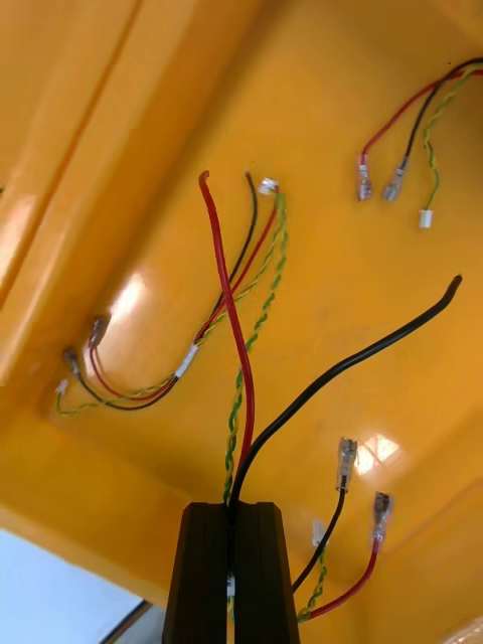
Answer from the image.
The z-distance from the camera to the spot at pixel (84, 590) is 12.8 in.
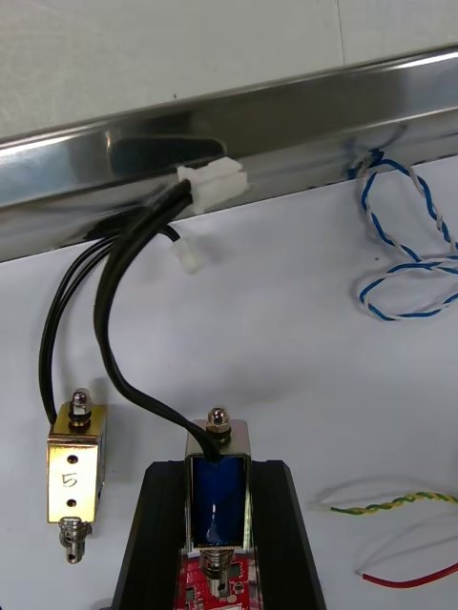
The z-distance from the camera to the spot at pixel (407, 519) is 5.8 in.
